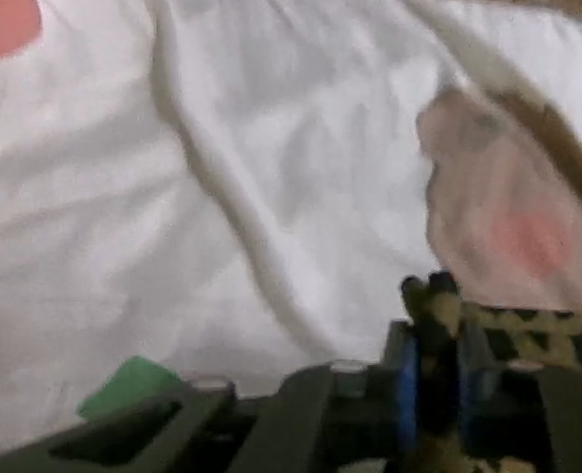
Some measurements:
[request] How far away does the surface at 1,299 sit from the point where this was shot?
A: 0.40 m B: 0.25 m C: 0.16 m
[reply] B
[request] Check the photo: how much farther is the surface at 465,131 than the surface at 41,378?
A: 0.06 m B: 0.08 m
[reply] B
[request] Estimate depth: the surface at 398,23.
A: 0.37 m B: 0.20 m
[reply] A
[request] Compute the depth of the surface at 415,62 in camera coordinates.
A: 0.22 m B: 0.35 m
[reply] B
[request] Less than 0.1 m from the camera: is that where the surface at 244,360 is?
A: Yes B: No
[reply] B
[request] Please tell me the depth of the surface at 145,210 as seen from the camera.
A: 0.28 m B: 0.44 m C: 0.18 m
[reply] A
